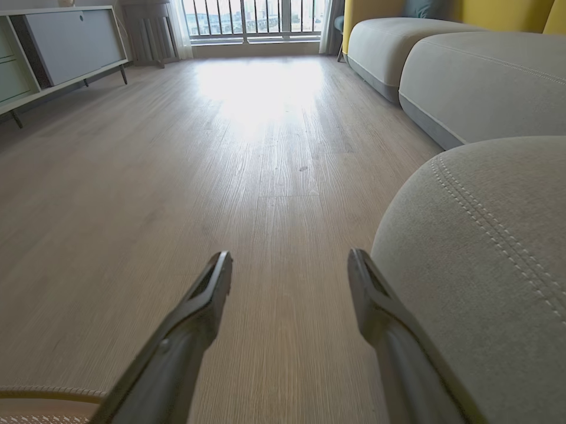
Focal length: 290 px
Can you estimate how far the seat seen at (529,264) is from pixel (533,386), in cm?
About 6.4 cm, straight-line.

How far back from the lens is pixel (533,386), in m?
Its depth is about 0.136 m.

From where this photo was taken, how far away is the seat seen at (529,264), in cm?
Estimated at 16.2 cm.

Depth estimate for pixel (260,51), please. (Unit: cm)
Approximately 307.6 cm.

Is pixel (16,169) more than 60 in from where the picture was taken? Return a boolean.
false

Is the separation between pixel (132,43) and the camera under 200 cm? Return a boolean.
false

